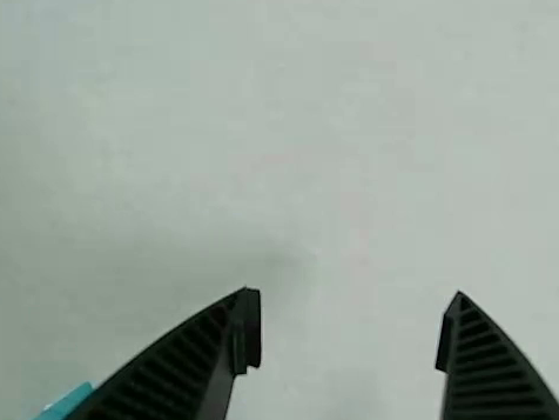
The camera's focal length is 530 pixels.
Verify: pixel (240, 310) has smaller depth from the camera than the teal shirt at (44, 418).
yes
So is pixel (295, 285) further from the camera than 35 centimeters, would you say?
no
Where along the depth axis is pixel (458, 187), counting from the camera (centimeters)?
17.4 centimeters
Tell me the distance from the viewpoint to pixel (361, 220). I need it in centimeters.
17.9 centimeters
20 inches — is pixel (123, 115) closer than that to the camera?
yes
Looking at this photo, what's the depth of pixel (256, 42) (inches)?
7.1 inches
